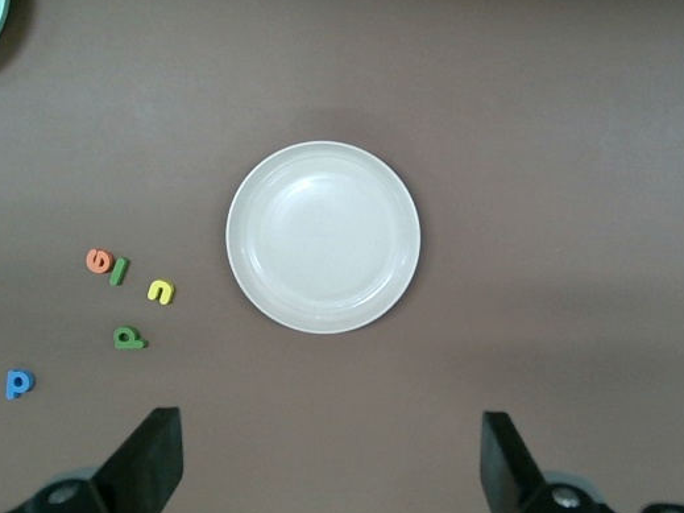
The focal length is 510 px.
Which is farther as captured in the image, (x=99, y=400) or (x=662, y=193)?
(x=99, y=400)

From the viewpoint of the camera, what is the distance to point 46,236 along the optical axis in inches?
22.54

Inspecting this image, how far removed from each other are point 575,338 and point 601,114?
23.9 centimetres

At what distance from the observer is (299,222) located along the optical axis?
54.3 cm

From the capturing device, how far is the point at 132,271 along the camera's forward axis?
57.1 centimetres

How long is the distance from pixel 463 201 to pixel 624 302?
0.205 meters

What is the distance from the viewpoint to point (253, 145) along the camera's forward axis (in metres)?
0.540

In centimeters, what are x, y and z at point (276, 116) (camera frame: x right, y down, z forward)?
(-6.9, -14.7, 53.3)

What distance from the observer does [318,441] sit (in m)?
0.581

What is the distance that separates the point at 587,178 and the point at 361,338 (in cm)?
29.3

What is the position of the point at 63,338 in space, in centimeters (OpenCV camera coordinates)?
(-31.1, 9.1, 58.9)

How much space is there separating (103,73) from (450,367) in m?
0.486

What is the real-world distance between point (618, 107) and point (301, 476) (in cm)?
52.9

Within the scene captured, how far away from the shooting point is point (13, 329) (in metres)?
0.592

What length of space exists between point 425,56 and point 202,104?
23.8 cm

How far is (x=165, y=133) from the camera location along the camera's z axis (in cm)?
54.5

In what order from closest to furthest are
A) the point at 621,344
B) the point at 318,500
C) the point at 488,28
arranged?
the point at 488,28, the point at 621,344, the point at 318,500

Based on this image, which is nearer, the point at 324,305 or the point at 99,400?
the point at 324,305

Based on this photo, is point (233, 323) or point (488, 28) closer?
point (488, 28)

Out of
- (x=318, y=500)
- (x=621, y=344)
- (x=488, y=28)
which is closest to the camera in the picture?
(x=488, y=28)

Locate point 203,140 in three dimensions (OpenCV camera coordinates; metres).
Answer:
(-0.146, -0.123, 0.543)

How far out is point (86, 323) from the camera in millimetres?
585

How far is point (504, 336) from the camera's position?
54.7 centimetres
